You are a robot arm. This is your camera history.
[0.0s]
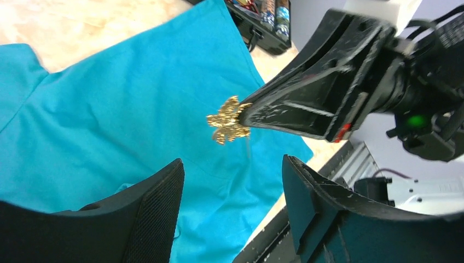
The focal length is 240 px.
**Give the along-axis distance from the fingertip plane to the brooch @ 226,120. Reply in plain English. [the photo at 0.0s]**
4.0 centimeters.

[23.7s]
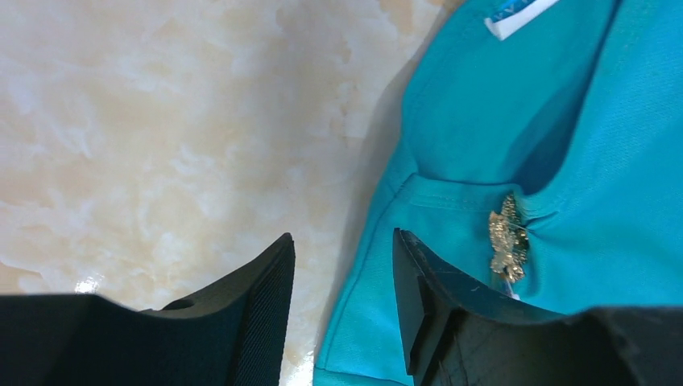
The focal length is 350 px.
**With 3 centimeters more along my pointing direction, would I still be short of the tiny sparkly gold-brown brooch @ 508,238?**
no

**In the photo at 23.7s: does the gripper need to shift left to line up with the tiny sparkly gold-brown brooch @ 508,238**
no

